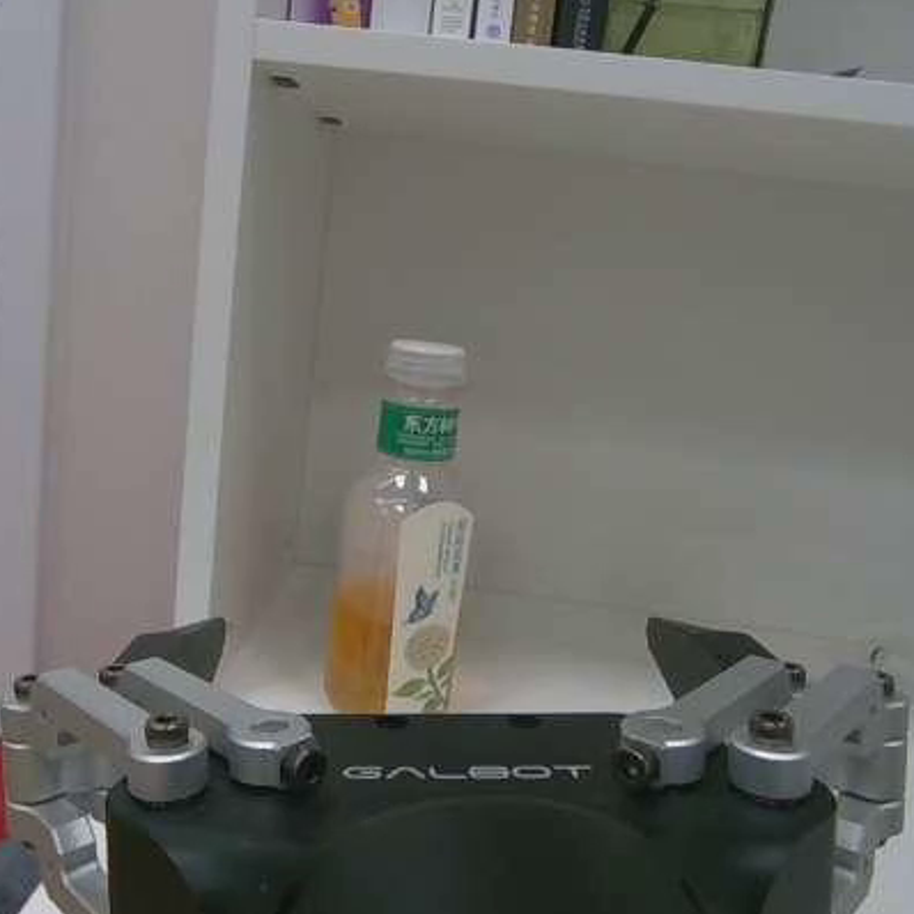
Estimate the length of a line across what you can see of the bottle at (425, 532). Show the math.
Physical size ≈ 6.6 cm
Edge pixels: (344, 521), (472, 539)
Size in pixels = √((472 − 344)² + (539 − 521)²) = 129 px
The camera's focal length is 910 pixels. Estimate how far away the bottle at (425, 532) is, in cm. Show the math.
Depth = focal length × physical size ÷ size in pixels = 910 × 6.6 ÷ 129 = 46.6 cm
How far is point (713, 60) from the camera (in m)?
0.496
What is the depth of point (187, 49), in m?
0.656
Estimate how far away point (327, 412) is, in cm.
68.4
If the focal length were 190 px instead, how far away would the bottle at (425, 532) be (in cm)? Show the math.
Depth = focal length × physical size ÷ size in pixels = 190 × 6.6 ÷ 129 = 9.7 cm
